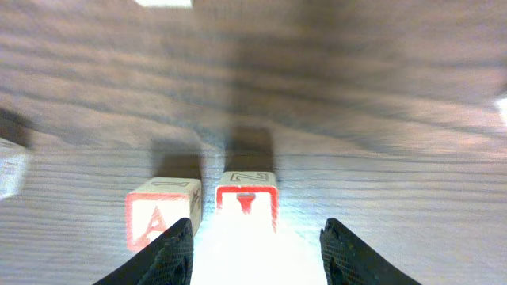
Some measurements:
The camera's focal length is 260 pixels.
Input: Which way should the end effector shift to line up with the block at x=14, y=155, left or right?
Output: Left.
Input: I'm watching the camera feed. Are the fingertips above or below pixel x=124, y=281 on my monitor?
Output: Above.
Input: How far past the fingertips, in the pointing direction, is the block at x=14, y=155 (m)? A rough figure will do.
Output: 0.05 m.
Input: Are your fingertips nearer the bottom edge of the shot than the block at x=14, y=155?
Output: Yes.
